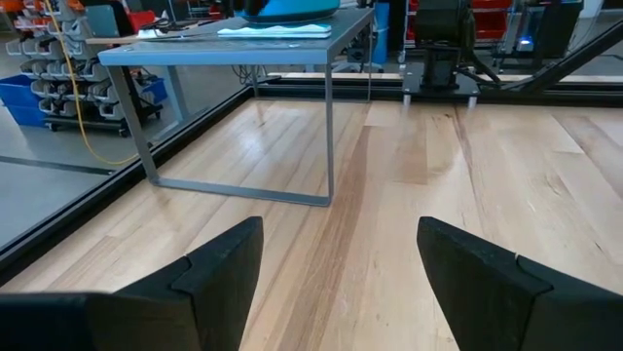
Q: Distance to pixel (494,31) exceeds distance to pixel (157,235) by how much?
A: about 321.2 centimetres
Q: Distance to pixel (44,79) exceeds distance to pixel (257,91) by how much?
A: about 198.5 centimetres
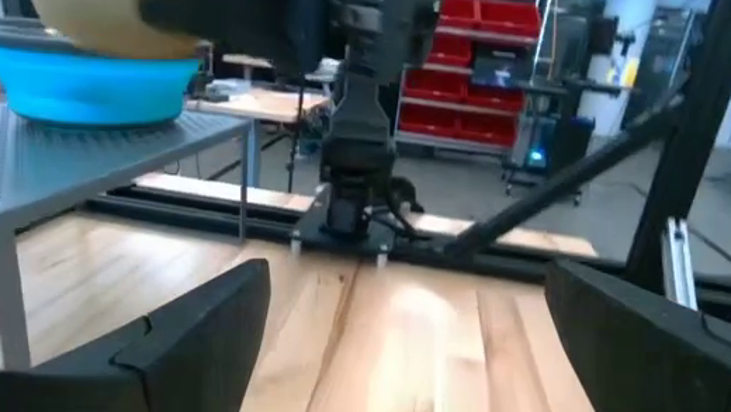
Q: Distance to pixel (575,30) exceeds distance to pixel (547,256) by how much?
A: about 322.2 centimetres
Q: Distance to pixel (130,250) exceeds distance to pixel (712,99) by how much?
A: about 6.9 centimetres
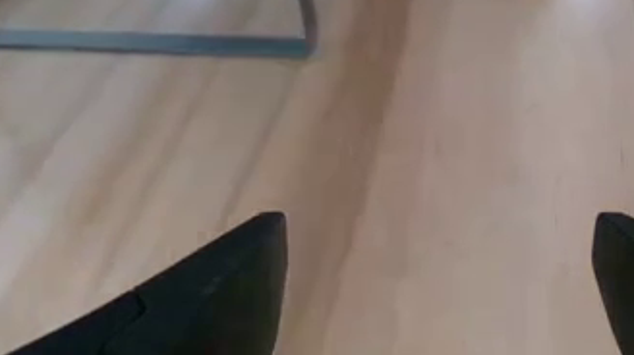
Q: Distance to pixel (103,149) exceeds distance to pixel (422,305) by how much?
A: about 8.2 centimetres
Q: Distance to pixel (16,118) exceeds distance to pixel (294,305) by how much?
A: about 10.1 centimetres
